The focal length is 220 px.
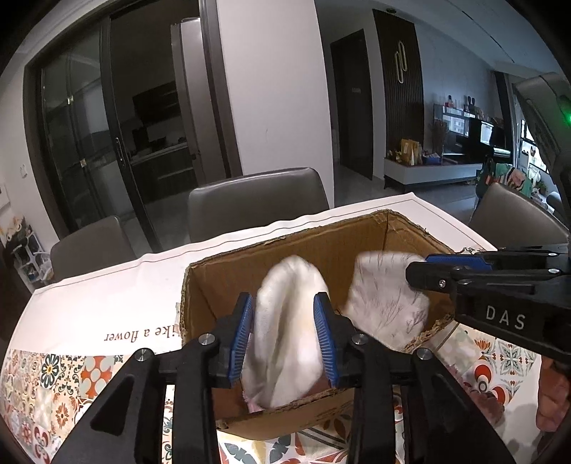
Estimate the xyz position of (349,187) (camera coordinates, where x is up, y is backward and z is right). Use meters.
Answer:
(0.675, -2.543, 0.814)

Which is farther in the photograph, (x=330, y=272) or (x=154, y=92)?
(x=154, y=92)

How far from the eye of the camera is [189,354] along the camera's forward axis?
0.241 ft

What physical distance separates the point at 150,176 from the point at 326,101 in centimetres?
274.9

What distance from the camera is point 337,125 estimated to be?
10.137 ft

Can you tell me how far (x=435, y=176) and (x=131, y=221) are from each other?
9.971ft

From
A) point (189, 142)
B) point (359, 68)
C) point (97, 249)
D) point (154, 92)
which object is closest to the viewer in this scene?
point (97, 249)

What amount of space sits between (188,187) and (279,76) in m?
2.422

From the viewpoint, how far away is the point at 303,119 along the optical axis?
45.05 inches

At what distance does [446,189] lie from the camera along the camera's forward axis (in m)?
2.221

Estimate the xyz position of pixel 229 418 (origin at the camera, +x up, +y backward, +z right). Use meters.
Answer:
(-0.087, -0.081, -0.027)

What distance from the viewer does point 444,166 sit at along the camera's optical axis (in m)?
1.975

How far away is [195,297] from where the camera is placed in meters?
0.181

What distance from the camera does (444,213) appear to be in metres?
0.479

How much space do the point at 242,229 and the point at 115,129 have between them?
47.53 inches

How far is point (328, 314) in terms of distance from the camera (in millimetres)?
104

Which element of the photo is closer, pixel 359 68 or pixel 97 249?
pixel 97 249
